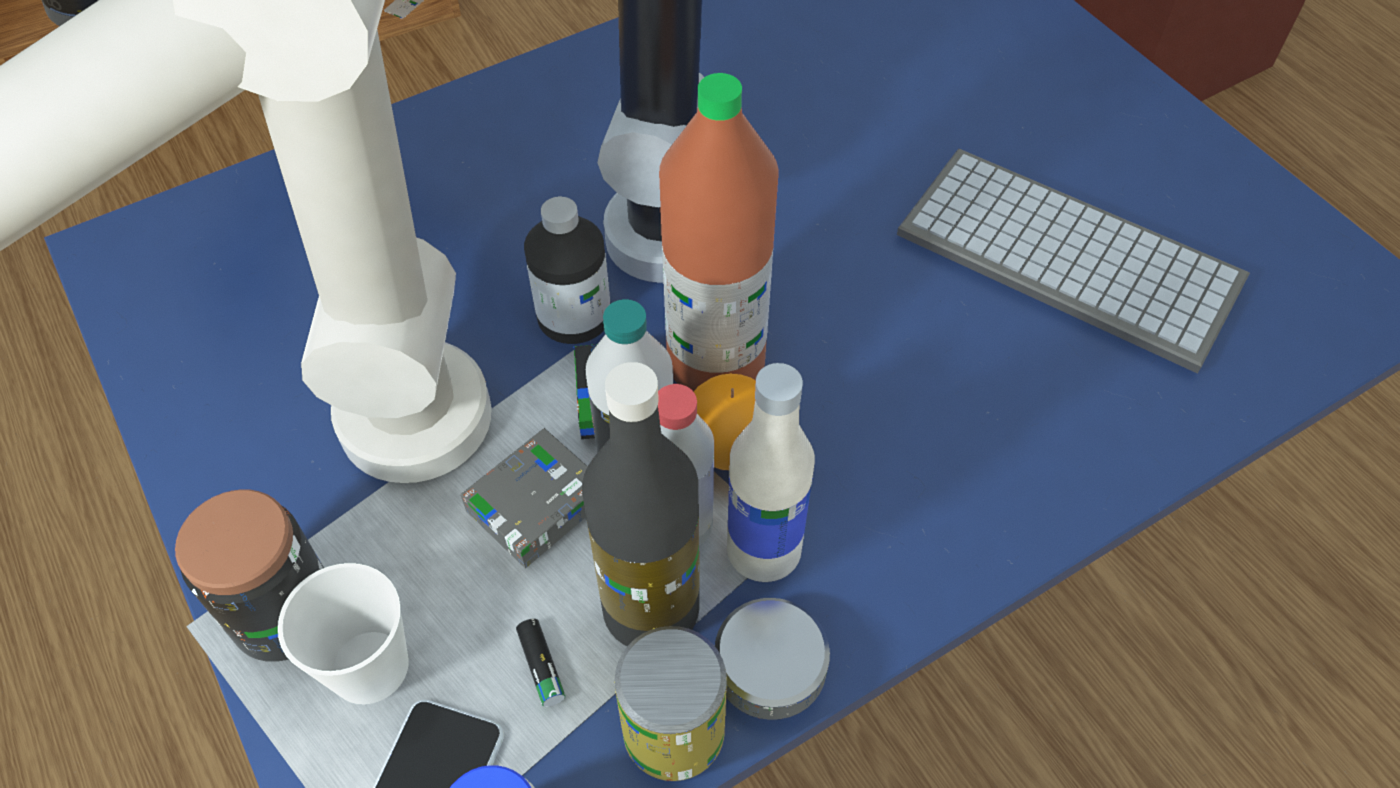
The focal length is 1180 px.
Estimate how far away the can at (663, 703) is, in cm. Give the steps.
True size ≈ 6.9 cm
Edges: (618, 703), (725, 703)
Size in the image = 725 − 618 = 107 px
Distance from the camera = focal length × true size ÷ size in the image = 1180 × 6.9 ÷ 107 = 76.1 cm
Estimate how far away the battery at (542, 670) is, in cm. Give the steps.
True size ≈ 6.8 cm
Edges: (525, 620), (555, 704)
Size in the image = √((555 − 525)² + (704 − 620)²) = 89 px
Distance from the camera = focal length × true size ÷ size in the image = 1180 × 6.8 ÷ 89 = 90.2 cm
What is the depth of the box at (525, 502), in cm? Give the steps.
True size ≈ 9.4 cm
Edges: (490, 533), (578, 458)
Size in the image = √((578 − 490)² + (533 − 458)²) = 116 px
Distance from the camera = focal length × true size ÷ size in the image = 1180 × 9.4 ÷ 116 = 95.6 cm
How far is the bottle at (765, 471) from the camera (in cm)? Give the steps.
True size ≈ 5.7 cm
Edges: (730, 470), (812, 474)
Size in the image = √((812 − 730)² + (474 − 470)²) = 82 px
Distance from the camera = focal length × true size ÷ size in the image = 1180 × 5.7 ÷ 82 = 82.0 cm
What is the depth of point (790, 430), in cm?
78.1
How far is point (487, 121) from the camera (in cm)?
123.4
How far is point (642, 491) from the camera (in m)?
0.725
